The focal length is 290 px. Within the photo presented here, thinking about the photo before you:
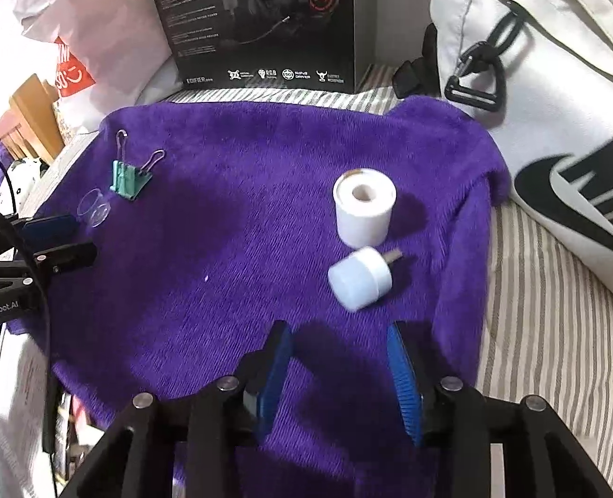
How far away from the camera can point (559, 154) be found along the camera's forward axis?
0.317ft

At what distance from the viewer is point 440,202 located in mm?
146

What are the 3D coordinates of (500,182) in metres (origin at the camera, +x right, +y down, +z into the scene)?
(0.106, -0.038, 0.131)

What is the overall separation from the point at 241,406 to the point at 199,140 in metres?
0.20

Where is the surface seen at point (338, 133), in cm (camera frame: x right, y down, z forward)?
(1.9, -7.2, 17.0)

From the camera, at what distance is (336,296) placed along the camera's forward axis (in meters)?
0.14

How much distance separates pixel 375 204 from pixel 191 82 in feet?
0.95

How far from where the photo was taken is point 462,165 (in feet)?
0.43

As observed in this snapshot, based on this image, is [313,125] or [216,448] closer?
[216,448]

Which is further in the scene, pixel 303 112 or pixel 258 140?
pixel 258 140

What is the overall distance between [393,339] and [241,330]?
0.07m

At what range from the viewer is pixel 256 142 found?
196 millimetres

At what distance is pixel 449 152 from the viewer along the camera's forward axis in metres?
0.14

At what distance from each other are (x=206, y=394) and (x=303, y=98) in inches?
9.96

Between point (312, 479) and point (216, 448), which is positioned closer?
point (216, 448)

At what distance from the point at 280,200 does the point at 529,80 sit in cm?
15.6

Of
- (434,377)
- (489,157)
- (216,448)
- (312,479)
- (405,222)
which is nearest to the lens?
(216,448)

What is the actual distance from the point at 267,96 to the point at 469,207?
8.60 inches

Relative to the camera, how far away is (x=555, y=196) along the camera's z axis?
0.11m

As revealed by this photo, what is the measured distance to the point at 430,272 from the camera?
13.7cm

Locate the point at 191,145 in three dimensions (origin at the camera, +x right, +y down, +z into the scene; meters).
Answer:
(-0.097, -0.085, 0.214)

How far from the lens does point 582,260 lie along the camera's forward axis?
119mm

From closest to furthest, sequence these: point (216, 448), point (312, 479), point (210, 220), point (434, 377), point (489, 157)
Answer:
point (216, 448) < point (434, 377) < point (312, 479) < point (489, 157) < point (210, 220)
